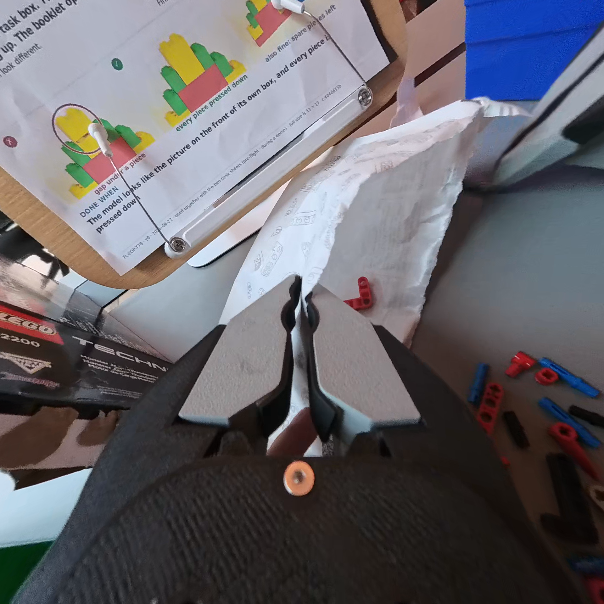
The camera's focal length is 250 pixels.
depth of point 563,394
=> Relative to the camera, point 563,394 sits at a depth of 5.1 in.
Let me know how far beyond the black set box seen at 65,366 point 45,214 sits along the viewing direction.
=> The difference in camera distance, point 45,214 minus the black set box seen at 65,366, is 2.5 in.
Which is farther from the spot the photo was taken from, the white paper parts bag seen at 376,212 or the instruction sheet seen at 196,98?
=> Between the white paper parts bag seen at 376,212 and the instruction sheet seen at 196,98, the object deeper in the scene is the instruction sheet.
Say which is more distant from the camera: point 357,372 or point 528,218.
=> Comparing point 357,372 with point 528,218, the object at greater depth is point 528,218.
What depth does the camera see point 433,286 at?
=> The camera sees point 433,286 at a depth of 7.2 in.
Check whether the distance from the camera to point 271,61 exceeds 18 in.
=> no
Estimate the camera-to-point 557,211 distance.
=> Along the camera's viewing axis, point 557,211 is 6.9 in out.
